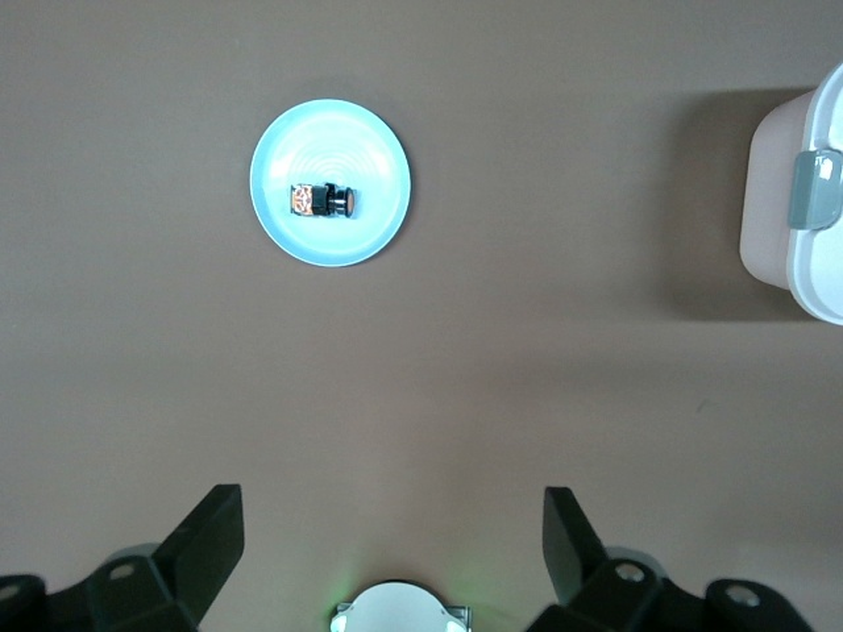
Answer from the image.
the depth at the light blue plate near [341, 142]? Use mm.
579 mm

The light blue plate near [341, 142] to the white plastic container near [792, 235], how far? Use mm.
457 mm

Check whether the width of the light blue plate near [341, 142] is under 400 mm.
yes

